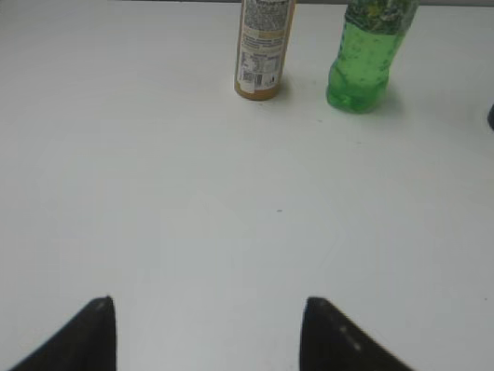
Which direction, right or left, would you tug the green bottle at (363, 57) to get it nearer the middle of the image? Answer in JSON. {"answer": "left"}
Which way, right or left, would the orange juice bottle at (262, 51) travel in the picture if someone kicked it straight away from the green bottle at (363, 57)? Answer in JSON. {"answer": "left"}
